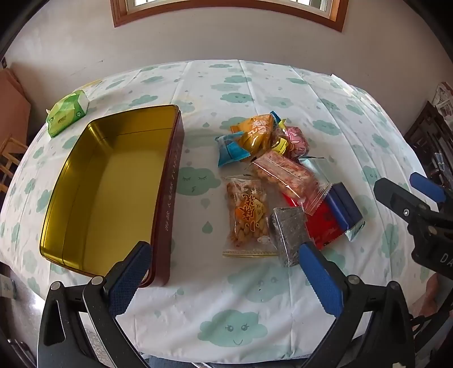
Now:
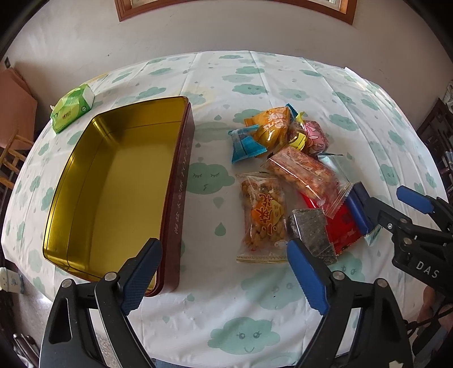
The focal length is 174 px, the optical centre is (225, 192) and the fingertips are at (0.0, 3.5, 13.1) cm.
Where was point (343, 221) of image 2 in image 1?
[324, 218]
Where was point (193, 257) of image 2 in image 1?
[182, 253]
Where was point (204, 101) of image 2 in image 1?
[193, 109]
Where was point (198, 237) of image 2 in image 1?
[187, 235]
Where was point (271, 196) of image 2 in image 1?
[254, 196]
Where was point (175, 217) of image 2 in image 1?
[166, 216]
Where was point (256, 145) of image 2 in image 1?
[241, 150]
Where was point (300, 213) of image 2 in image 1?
[281, 211]
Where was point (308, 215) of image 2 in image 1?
[288, 213]
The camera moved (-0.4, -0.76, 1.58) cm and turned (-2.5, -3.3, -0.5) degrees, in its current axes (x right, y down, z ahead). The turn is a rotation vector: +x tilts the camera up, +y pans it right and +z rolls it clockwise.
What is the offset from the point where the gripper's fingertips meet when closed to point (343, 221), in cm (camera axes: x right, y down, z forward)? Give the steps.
In image 1: (324, 218)
Lens distortion: too large to triangulate
Depth: about 15.9 cm
Right of the camera: about 13.1 cm
Down from the camera: about 3.2 cm
From the fingertips = (right, down, depth) - fingertips = (13.1, 3.2, 15.9) - (0.0, 3.5, 13.1) = (13.1, -0.3, 2.8) cm
If I closed now, would that point be between the fingertips? no
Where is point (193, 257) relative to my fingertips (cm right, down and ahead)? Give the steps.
In image 1: (182, 253)
Lens distortion: small
Without the rotation = (182, 253) rotated by (2.5, 3.3, 0.5) degrees = (193, 244)
Parallax in y = 244 - 257 = -13 px
Pixels from centre = 244 - 192 = 52 px
Depth = (focal length * move down - pixels from centre * move ahead) / parallax = (174 * (-0.76) - 52 * 1.58) / (-13) = (-132.24 - 82.16) / (-13) = -214.4 / (-13) = 16.5 cm
Right of the camera: about -3.2 cm
Down from the camera: about 6.6 cm
From the fingertips = (right, down, depth) - fingertips = (-3.2, 6.6, 16.5) - (0.0, 3.5, 13.1) = (-3.2, 3.1, 3.4) cm
If I closed now, would that point be between the fingertips? no
